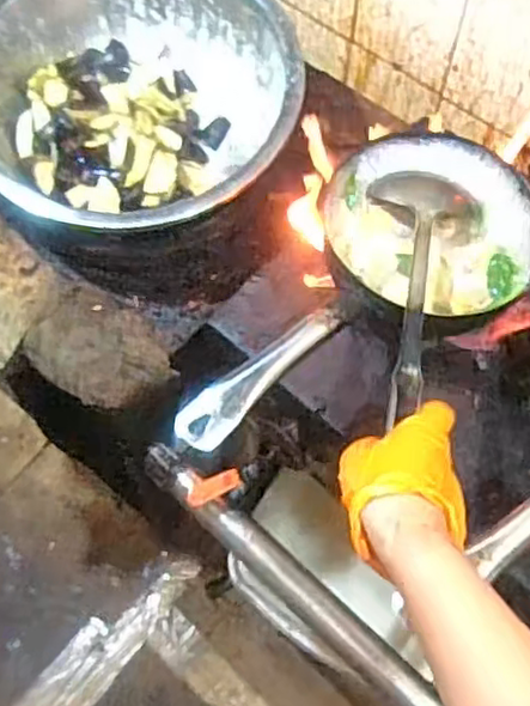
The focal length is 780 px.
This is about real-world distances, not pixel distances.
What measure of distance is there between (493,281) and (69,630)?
113.9 cm

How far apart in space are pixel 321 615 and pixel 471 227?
392mm

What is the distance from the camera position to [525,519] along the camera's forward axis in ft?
1.921

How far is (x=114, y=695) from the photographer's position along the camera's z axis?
146.0 centimetres

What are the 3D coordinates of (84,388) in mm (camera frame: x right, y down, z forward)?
(-203, 39, 881)

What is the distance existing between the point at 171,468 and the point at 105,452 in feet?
2.825

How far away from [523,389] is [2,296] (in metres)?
0.585

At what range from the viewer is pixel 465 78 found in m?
0.973

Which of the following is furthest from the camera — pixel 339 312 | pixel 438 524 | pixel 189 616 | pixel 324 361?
pixel 189 616

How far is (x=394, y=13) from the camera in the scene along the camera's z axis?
3.218ft

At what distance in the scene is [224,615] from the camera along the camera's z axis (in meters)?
1.505

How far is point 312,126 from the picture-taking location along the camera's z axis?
756mm

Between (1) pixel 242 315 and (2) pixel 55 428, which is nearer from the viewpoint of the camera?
(1) pixel 242 315

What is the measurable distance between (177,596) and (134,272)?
79.7cm

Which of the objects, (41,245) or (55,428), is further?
(55,428)

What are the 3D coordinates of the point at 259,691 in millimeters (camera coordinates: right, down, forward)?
(-11, 607, 1458)

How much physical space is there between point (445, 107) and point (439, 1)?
152mm

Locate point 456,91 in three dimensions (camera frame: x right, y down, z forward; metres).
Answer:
(0.250, -0.341, 1.001)

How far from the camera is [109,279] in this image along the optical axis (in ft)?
3.068

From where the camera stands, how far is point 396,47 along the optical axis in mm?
1020

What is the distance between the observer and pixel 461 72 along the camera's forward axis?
38.35 inches

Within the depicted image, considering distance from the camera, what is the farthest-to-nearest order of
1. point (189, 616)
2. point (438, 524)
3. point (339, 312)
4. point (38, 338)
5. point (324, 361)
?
point (189, 616), point (38, 338), point (324, 361), point (339, 312), point (438, 524)

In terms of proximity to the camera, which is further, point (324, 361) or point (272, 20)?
point (272, 20)
